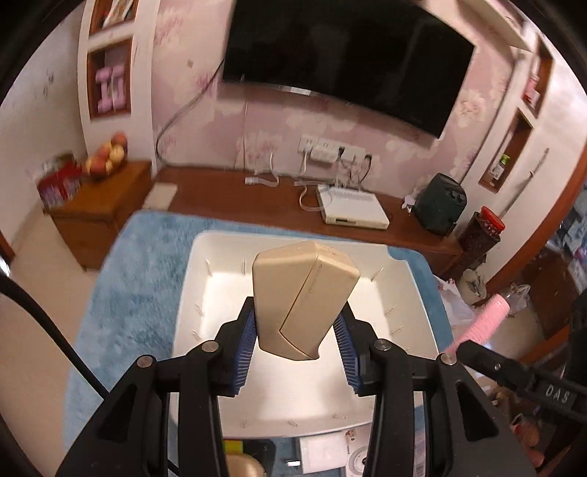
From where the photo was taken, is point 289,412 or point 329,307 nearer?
point 329,307

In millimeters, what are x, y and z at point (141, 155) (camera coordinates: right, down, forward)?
(-735, -437, 842)

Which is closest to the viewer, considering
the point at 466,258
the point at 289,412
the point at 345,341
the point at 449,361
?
the point at 449,361

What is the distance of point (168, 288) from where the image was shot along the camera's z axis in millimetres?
299

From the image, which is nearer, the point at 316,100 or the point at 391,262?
the point at 391,262

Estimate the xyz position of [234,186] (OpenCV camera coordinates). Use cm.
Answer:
(-27.6, -27.5, 99.3)

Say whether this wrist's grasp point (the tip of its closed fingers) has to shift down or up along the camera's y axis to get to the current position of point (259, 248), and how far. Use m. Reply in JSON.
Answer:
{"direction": "up", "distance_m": 0.031}

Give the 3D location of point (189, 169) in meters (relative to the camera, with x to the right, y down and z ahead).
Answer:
(-0.540, -0.392, 1.030)

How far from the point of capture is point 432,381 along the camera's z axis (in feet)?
0.203

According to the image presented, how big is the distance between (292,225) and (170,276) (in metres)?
0.626

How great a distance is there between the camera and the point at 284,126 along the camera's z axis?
94.2 centimetres

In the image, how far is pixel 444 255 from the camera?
3.592ft

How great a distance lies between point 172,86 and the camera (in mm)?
712

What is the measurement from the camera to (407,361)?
66 millimetres

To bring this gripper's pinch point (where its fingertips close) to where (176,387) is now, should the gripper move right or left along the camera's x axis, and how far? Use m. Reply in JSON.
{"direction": "left", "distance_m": 0.044}

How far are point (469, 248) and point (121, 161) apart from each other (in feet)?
6.347

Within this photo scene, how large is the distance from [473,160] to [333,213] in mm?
1086

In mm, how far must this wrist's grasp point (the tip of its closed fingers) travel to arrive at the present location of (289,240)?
188

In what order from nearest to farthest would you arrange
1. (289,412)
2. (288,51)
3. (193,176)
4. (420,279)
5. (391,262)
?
(289,412)
(391,262)
(420,279)
(288,51)
(193,176)

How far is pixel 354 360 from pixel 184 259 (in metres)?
0.331

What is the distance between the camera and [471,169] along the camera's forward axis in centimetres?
103.4

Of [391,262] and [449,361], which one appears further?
[391,262]

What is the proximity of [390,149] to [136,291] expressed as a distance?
1.215 meters

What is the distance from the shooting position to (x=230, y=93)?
79.5 cm

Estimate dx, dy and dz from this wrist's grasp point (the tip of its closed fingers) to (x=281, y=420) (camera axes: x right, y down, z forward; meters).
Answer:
(-0.014, 0.177, 0.082)

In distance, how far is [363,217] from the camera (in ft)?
3.163

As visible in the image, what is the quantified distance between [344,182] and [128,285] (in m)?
1.131
